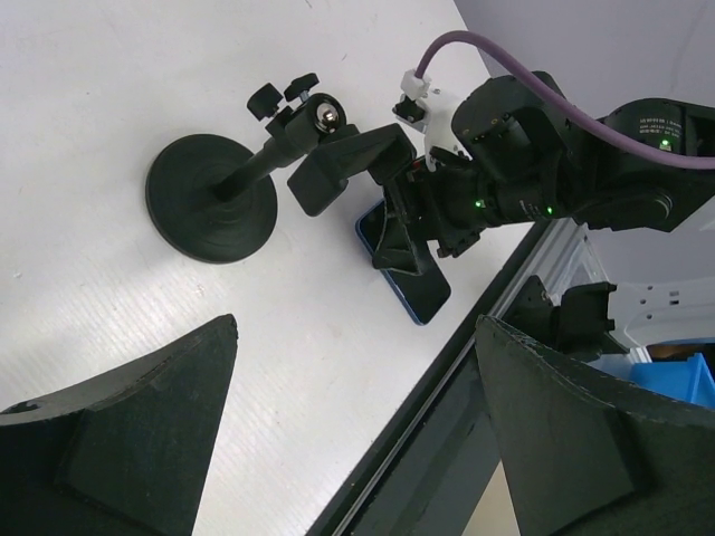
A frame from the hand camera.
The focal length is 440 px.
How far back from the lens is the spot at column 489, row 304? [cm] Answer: approx. 61.2 cm
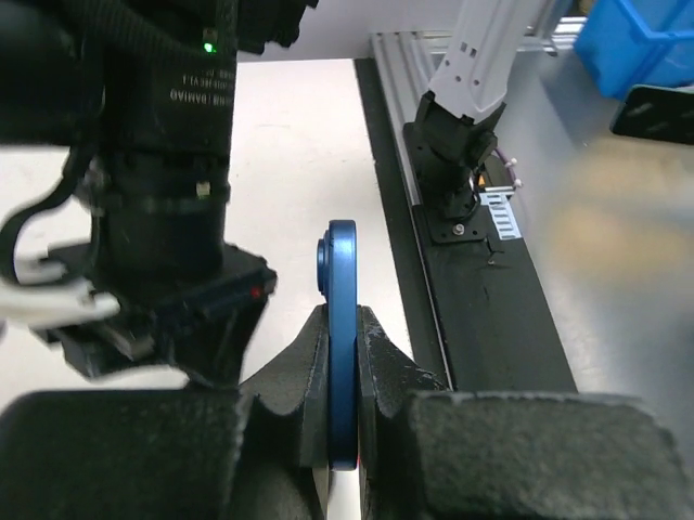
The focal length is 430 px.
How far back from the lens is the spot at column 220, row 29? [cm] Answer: approx. 15.3 cm
